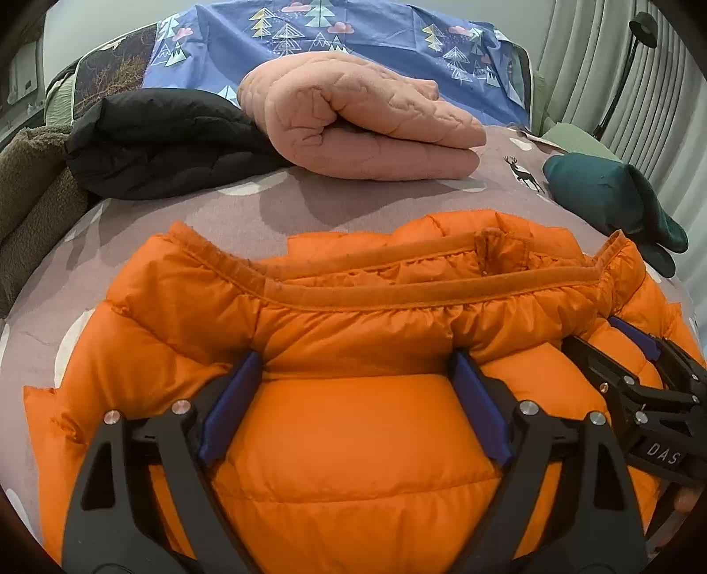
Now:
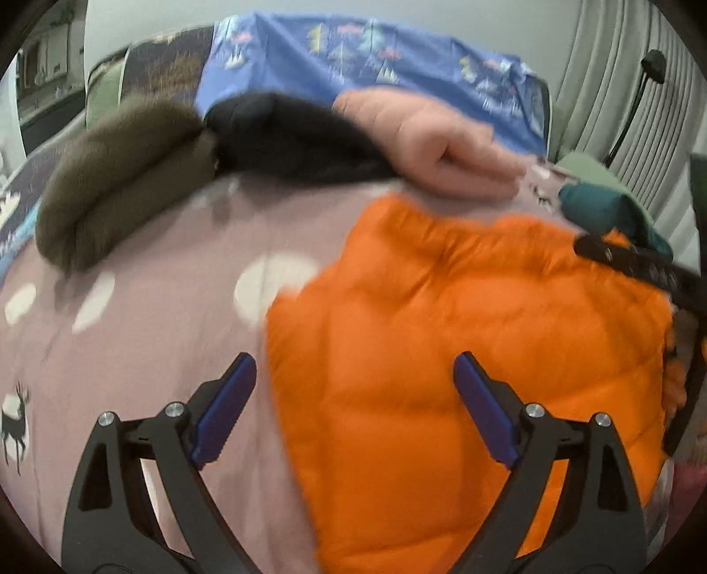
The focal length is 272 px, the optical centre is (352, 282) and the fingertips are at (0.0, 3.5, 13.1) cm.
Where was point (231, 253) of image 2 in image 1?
[66, 308]
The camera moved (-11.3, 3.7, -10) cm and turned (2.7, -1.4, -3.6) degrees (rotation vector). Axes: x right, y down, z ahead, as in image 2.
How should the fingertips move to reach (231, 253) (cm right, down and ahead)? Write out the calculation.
Match in image 1: (66, 308)
Lens distortion: too large to triangulate
Depth ≈ 21.9 cm
Right of the camera ≈ -10.5 cm
Down from the camera ≈ -2.5 cm
Offset = (right, down, depth) - fingertips = (-10.5, -2.5, 21.9) - (0.0, 3.5, 13.1) = (-10.5, -6.0, 8.8) cm
Between the fingers? no
